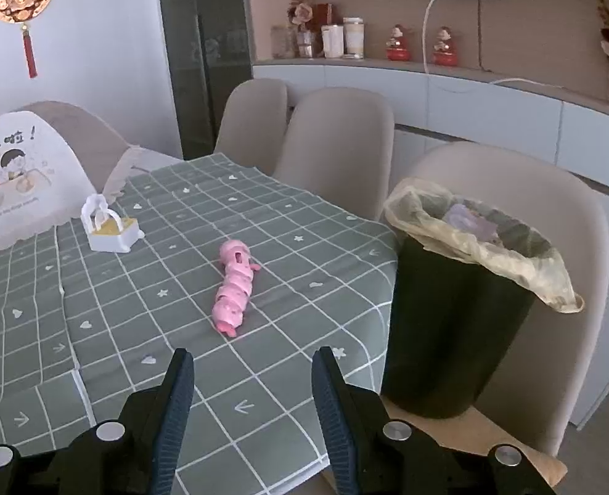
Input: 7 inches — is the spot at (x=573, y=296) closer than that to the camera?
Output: nope
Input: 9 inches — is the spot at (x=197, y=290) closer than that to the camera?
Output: nope
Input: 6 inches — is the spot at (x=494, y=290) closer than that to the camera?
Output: nope
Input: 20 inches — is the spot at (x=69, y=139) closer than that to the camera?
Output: nope
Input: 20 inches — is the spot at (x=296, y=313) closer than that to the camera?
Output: yep
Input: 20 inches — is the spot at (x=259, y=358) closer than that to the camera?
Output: yep
